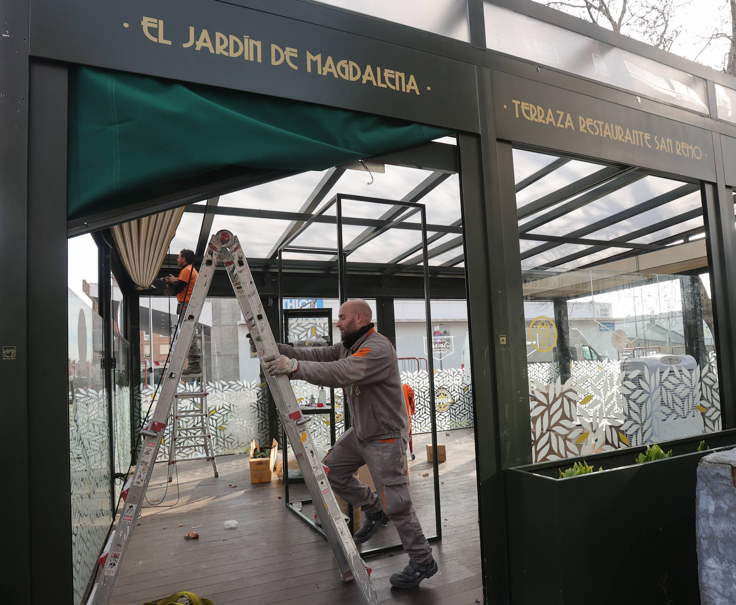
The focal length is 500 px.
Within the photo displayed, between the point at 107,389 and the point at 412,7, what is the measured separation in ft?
12.4

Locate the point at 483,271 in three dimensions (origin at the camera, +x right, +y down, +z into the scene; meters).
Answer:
(0.68, -0.18, 2.92)

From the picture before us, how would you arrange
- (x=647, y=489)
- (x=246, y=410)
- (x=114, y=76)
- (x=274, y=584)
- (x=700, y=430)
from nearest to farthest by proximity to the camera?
(x=114, y=76) < (x=647, y=489) < (x=274, y=584) < (x=700, y=430) < (x=246, y=410)

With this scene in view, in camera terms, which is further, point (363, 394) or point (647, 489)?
point (363, 394)

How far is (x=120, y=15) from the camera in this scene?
2121 millimetres

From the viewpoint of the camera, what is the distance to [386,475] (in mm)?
3180

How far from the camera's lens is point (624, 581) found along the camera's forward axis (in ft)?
8.21

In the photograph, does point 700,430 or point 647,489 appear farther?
point 700,430

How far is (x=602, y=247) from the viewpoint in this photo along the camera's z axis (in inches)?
157

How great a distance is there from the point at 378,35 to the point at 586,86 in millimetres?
1586

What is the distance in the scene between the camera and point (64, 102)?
2.02 m

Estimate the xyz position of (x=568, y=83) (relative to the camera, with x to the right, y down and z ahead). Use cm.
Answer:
(135, -148, 335)

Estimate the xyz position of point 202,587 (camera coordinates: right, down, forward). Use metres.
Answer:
(-1.06, 1.83, 3.18)

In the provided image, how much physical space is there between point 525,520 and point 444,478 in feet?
11.0

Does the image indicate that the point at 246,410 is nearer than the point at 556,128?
No

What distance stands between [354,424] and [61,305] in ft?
6.43

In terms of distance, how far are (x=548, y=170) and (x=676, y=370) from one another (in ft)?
6.17

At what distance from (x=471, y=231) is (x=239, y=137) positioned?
139cm

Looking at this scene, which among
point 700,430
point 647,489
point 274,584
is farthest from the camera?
point 700,430

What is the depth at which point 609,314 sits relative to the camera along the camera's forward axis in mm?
3623

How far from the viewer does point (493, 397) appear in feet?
9.38

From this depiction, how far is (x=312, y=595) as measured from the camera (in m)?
3.02

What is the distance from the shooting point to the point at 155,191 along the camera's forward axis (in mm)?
2285
